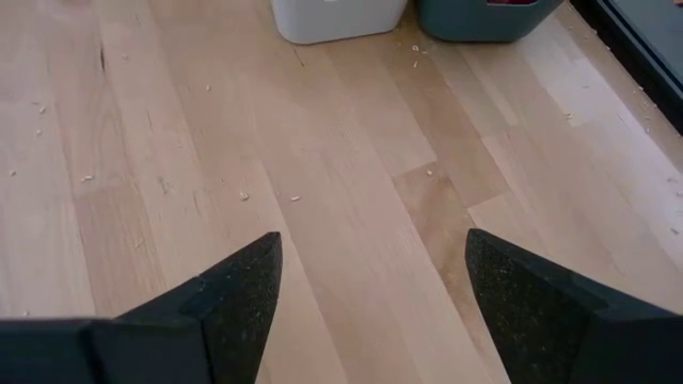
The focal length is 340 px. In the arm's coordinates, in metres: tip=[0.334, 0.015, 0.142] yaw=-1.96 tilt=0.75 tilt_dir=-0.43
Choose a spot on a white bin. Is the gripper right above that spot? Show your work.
White bin: at (312, 20)
Going straight down, the gripper lands at: (346, 301)
Gap right in the picture ≈ -0.032 m
Gap up in the picture ≈ 0.232 m
Picture right, in the arm's axes = (cos(yaw), sin(yaw)) = (cos(-1.96), sin(-1.96)) = (-0.379, -0.925)
Picture up, in the arm's axes = (-sin(yaw), cos(yaw)) = (0.925, -0.379)
Move = gap right · picture right + gap up · picture up = -0.032 · (-0.379, -0.925) + 0.232 · (0.925, -0.379) = (0.227, -0.058) m
Goal = tip + move = (0.334, 0.015) + (0.227, -0.058) = (0.561, -0.043) m
Length of the move = √(0.227² + (-0.058)²) = 0.234 m
Lined up (within 0.02 m)? 0.234 ≥ 0.02, so no
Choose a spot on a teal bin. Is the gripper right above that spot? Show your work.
Teal bin: at (459, 20)
Going straight down, the gripper lands at: (346, 301)
Gap right in the picture ≈ 0.108 m
Gap up in the picture ≈ 0.254 m
Picture right, in the arm's axes = (cos(yaw), sin(yaw)) = (cos(-1.96), sin(-1.96)) = (-0.379, -0.925)
Picture up, in the arm's axes = (-sin(yaw), cos(yaw)) = (0.925, -0.379)
Move = gap right · picture right + gap up · picture up = 0.108 · (-0.379, -0.925) + 0.254 · (0.925, -0.379) = (0.194, -0.196) m
Goal = tip + move = (0.334, 0.015) + (0.194, -0.196) = (0.528, -0.181) m
Length of the move = √(0.194² + (-0.196)²) = 0.276 m
Lined up (within 0.02 m)? 0.276 ≥ 0.02, so no
